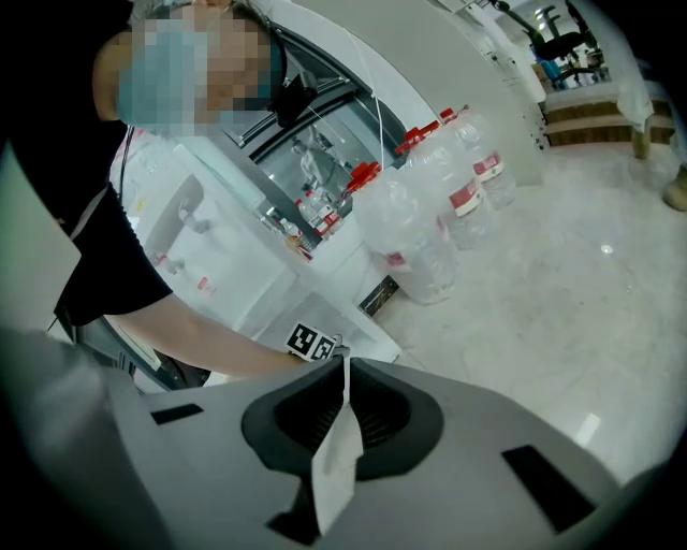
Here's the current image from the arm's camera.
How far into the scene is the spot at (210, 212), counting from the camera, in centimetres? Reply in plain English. It's 29.1 cm away.
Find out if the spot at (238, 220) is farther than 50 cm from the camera No.
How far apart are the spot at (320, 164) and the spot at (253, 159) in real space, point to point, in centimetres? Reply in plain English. Roughly 47.0 cm in a straight line.
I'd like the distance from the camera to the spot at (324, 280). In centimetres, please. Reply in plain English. Looks like 42.0 cm.
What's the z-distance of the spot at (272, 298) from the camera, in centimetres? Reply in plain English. Close to 37.2 cm.
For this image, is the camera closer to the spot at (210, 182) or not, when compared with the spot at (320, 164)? Yes.
